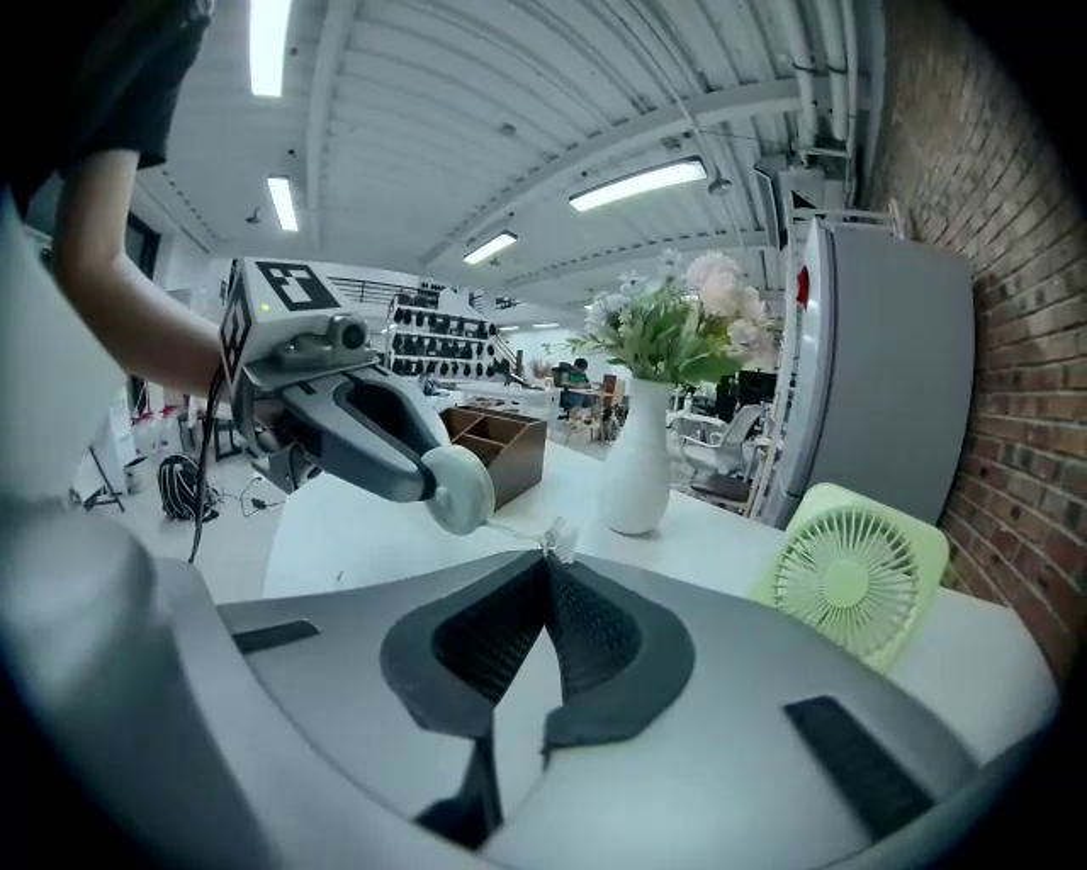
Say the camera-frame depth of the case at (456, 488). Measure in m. 0.126 m
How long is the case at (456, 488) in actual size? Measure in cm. 4.7 cm
